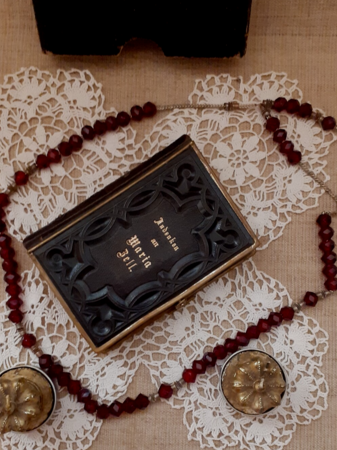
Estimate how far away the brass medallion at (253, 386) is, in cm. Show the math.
Opposite edges: (220, 382), (286, 382)
Physical size: about 3.5 cm
Apparent size = 286 - 220 = 66 px
Focal length: about 540 px
Distance = focal length * physical size / apparent size = 540 * 3.5 / 66 = 28.6 cm
